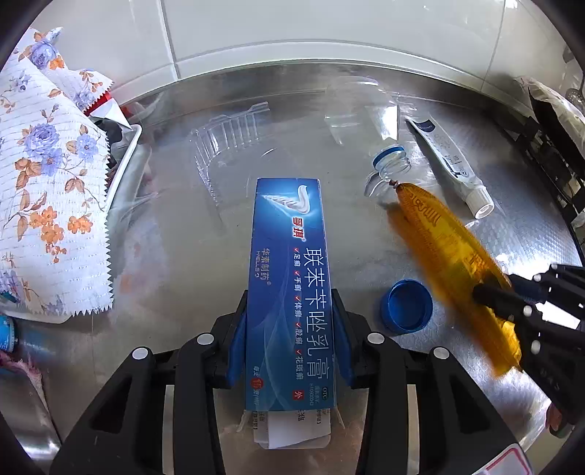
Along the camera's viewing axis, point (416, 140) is 21 centimeters out.
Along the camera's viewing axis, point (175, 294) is 13 centimeters out.
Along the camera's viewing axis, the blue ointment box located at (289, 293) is 10 centimeters out.
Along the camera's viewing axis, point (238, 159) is 19 centimeters out.
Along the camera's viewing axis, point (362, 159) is 19 centimeters out.
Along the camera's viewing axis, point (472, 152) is 21 centimeters out.
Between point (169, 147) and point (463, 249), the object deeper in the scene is point (169, 147).
